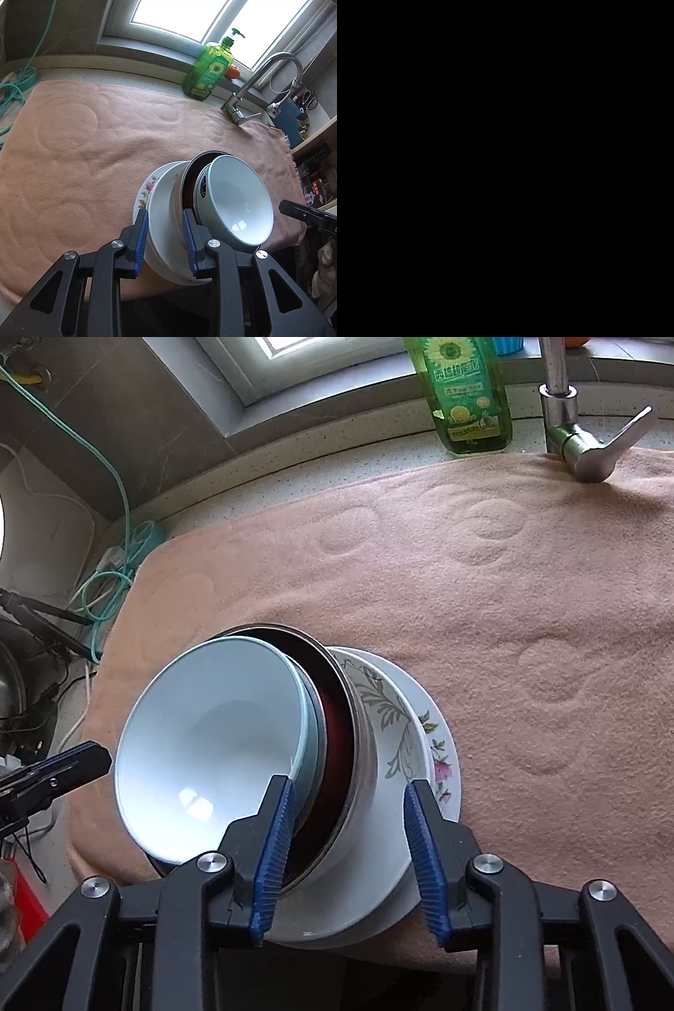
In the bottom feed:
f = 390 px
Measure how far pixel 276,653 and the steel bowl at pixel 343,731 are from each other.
Around 1.7 inches.
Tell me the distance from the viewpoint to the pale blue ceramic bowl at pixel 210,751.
Estimated at 7.4 inches.
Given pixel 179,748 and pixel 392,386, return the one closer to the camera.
Pixel 179,748 sits closer.
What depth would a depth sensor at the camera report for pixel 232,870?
That's 3.0 inches.
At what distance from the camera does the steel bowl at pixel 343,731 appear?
Maybe 6.4 inches.
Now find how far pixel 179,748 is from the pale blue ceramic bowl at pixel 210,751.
approx 0.6 inches
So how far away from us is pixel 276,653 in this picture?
6.6 inches or so.
